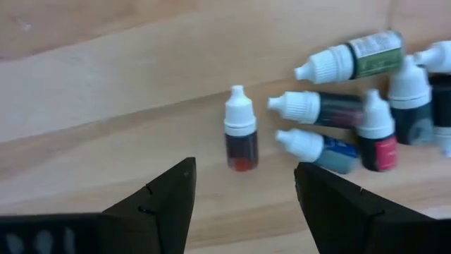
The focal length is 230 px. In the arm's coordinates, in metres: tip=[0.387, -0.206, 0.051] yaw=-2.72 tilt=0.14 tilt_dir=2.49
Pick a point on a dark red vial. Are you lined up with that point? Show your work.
Dark red vial: pixel (242, 145)
Going straight down, the gripper lands at: (243, 147)
Gap right in the image ~ -0.001 m
Gap up in the image ~ 0.002 m
Image right, in the arm's axes = (cos(yaw), sin(yaw)) = (cos(-2.72), sin(-2.72)) = (-0.912, -0.409)
Image up, in the arm's axes = (-sin(yaw), cos(yaw)) = (0.409, -0.912)
Move = gap right * image right + gap up * image up = -0.001 * (-0.912, -0.409) + 0.002 * (0.409, -0.912) = (0.002, -0.001) m
New position = tip + move = (0.387, -0.206) + (0.002, -0.001) = (0.389, -0.207) m
Length of the move = sqrt(0.002**2 + (-0.001)**2) = 0.002 m
Lined up (within 0.02 m)? 0.002 < 0.02, so yes
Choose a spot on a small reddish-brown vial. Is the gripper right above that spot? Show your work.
Small reddish-brown vial: pixel (240, 121)
Going straight down, the gripper lands at: (243, 147)
Gap right in the image ~ -0.002 m
Gap up in the image ~ 0.016 m
Image right, in the arm's axes = (cos(yaw), sin(yaw)) = (cos(-2.72), sin(-2.72)) = (-0.912, -0.409)
Image up, in the arm's axes = (-sin(yaw), cos(yaw)) = (0.409, -0.912)
Move = gap right * image right + gap up * image up = -0.002 * (-0.912, -0.409) + 0.016 * (0.409, -0.912) = (0.008, -0.014) m
New position = tip + move = (0.387, -0.206) + (0.008, -0.014) = (0.395, -0.220) m
Length of the move = sqrt(0.008**2 + (-0.014)**2) = 0.016 m
Lined up (within 0.02 m)? 0.016 < 0.02, so yes
